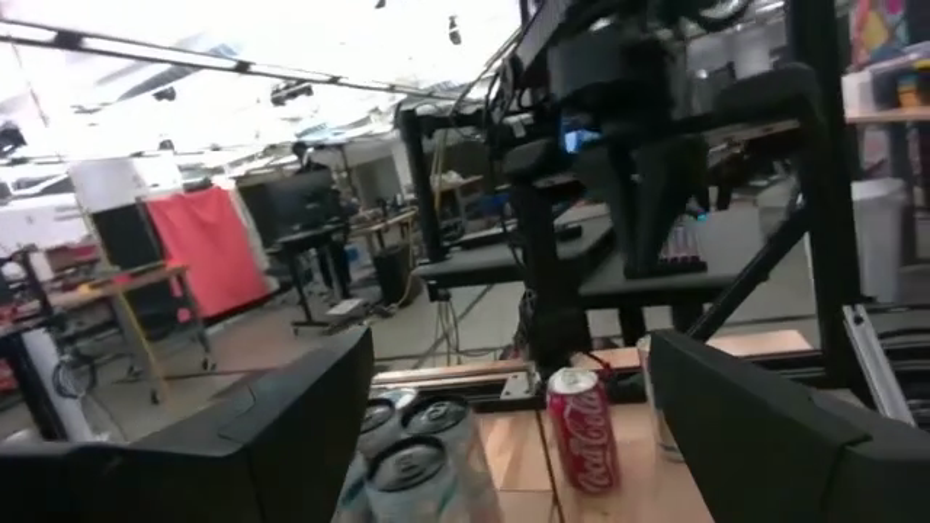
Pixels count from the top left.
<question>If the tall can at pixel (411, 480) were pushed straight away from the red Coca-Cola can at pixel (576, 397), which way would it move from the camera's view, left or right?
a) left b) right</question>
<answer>a) left</answer>
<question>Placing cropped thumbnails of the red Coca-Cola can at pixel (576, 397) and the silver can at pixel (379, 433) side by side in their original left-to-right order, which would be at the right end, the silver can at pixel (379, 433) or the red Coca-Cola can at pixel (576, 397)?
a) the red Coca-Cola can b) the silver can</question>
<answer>a) the red Coca-Cola can</answer>
